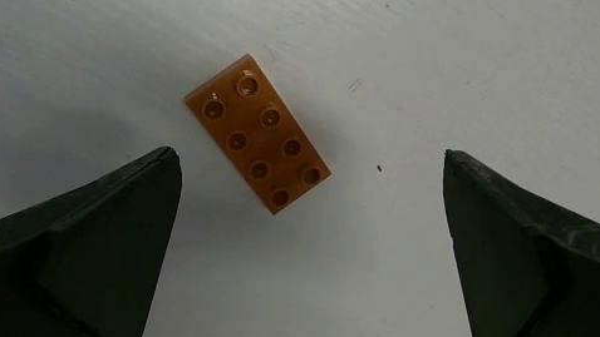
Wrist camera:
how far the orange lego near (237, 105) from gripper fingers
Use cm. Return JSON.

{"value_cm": 5.7}

